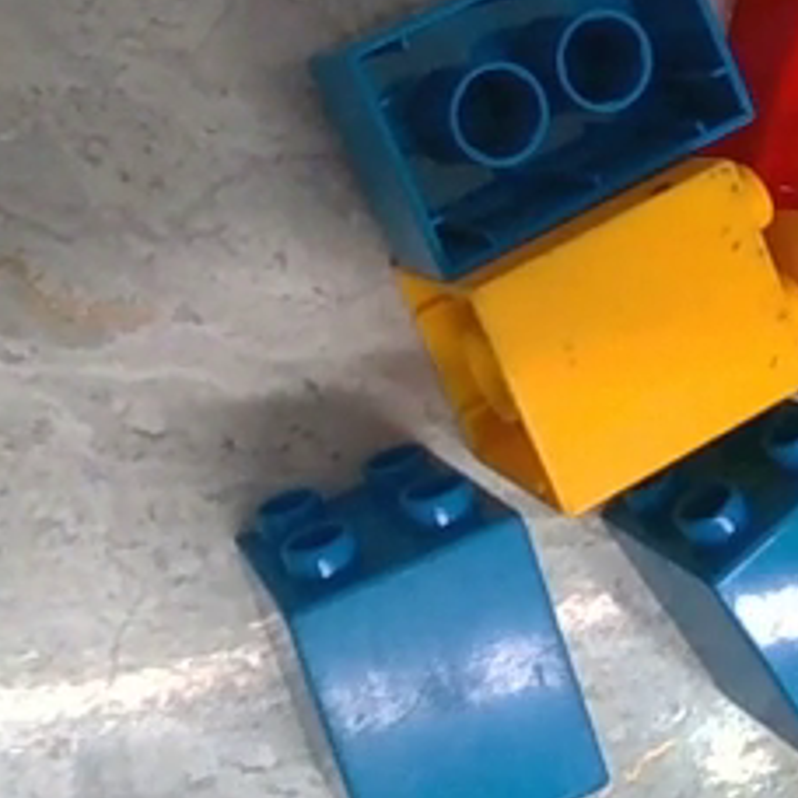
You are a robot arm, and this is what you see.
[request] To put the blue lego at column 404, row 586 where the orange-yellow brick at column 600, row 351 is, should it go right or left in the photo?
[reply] Right
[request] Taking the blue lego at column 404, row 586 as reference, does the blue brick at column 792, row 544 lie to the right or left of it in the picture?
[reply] Right
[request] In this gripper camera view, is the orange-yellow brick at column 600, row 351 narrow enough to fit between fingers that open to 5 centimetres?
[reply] Yes
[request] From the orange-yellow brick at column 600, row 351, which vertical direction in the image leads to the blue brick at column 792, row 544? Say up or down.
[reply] Down
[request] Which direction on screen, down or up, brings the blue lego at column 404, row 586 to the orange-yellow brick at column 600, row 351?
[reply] Up
